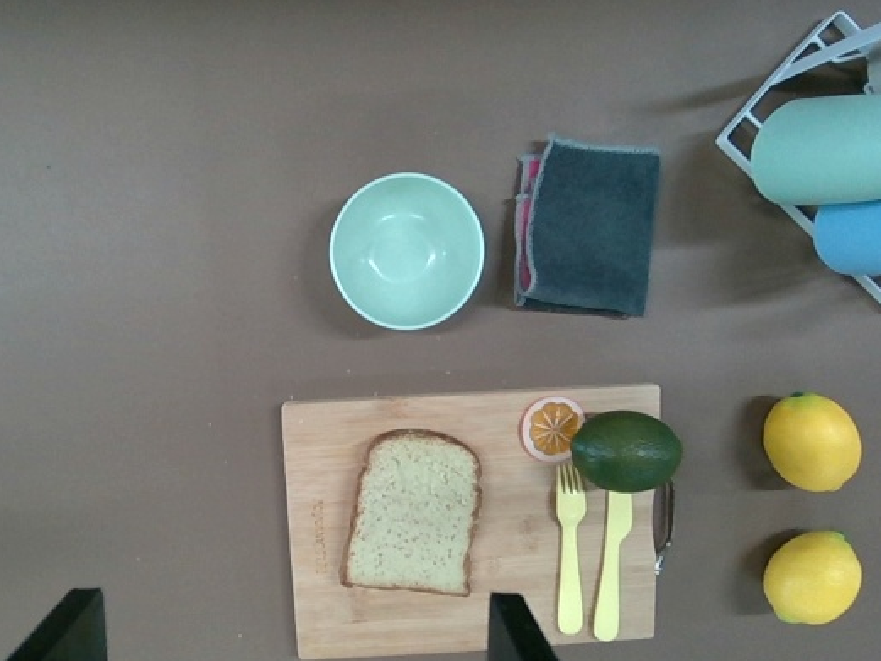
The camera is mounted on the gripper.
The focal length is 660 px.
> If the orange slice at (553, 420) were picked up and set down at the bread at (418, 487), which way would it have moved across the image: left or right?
left
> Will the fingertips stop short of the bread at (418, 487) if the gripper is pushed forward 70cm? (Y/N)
N
